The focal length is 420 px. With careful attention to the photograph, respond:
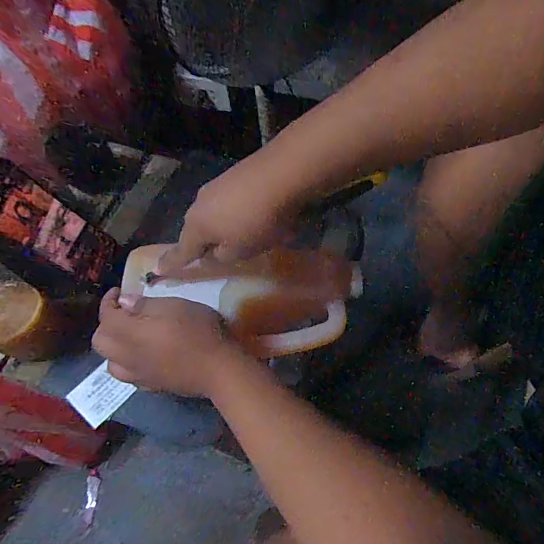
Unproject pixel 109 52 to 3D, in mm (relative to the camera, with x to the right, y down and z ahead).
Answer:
(-264, -362, 768)

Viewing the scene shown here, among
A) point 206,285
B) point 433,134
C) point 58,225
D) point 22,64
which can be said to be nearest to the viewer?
point 433,134

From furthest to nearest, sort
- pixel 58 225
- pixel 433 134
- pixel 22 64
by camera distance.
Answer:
1. pixel 22 64
2. pixel 58 225
3. pixel 433 134

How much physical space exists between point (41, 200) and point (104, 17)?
47.4 cm

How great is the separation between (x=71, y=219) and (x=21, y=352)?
0.160m

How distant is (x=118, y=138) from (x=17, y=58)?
147mm

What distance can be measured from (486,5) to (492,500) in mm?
376

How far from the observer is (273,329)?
1.463ft

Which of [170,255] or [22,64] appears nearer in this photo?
[170,255]

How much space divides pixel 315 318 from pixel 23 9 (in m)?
0.701

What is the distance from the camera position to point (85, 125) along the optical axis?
66.2 centimetres

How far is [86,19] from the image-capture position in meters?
0.781

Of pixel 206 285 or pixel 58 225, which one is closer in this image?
pixel 206 285

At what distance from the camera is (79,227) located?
0.533 m

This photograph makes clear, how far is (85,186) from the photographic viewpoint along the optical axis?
65.7cm

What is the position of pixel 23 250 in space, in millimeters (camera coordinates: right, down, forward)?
(-255, -20, 476)

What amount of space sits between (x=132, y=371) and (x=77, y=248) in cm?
20.2

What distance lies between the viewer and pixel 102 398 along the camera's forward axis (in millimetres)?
487

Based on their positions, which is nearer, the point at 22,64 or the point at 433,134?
the point at 433,134

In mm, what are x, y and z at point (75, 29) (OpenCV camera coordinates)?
(-313, -389, 759)

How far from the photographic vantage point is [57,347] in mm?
509

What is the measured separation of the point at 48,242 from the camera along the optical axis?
496 mm

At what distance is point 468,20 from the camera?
30.9cm
